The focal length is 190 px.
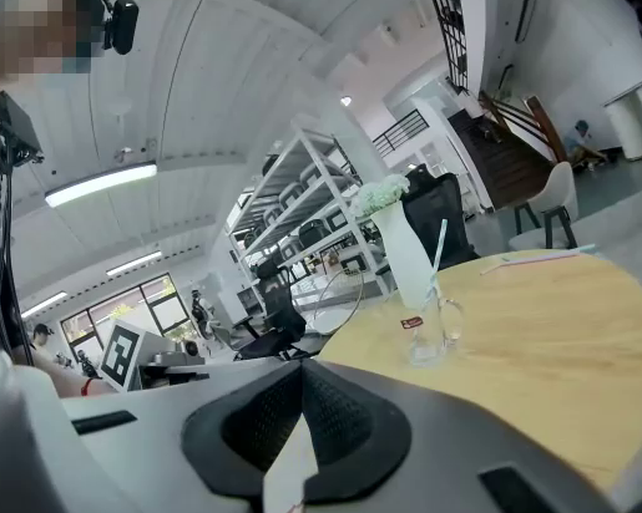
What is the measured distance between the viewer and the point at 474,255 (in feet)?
3.087

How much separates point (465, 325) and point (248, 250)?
2.469 m

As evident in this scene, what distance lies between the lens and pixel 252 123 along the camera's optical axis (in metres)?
2.170

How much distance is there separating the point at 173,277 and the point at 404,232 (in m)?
5.112

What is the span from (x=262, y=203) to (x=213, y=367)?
2.322 meters

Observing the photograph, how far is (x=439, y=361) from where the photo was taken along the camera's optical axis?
0.737 ft

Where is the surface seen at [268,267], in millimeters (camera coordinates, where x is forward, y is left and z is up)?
(1863, 530, -105)

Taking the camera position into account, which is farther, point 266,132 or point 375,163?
point 266,132

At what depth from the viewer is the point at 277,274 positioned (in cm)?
185.7

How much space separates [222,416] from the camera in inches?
2.13

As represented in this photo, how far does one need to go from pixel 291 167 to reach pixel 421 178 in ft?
4.070

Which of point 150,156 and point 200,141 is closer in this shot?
point 150,156

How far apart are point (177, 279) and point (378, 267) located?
4.671 m

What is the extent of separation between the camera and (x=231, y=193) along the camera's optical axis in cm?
325.9

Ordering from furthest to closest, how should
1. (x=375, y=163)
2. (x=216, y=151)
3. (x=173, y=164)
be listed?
(x=216, y=151) → (x=173, y=164) → (x=375, y=163)

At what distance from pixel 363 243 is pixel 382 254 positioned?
39.9 cm

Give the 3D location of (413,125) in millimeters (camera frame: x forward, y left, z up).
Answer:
(5522, -3204, 4498)

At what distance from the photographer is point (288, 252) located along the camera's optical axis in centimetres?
215.6

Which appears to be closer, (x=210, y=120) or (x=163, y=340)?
(x=163, y=340)

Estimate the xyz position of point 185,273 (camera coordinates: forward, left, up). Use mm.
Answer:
(4016, 3382, -388)

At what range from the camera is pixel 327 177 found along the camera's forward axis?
1.387 m

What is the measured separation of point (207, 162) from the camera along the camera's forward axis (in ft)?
7.225

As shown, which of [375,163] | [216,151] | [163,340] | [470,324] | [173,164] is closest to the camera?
[163,340]
